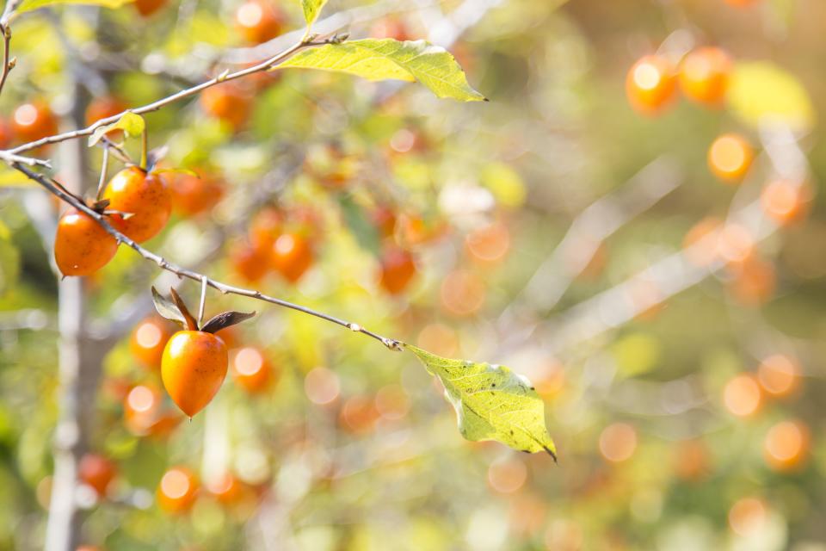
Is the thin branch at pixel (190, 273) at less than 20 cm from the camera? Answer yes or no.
no

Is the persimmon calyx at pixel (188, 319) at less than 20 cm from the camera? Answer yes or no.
no

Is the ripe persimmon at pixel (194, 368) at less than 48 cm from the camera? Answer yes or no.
yes

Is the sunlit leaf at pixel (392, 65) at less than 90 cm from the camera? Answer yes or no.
yes

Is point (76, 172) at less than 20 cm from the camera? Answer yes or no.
no

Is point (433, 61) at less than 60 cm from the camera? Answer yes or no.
yes

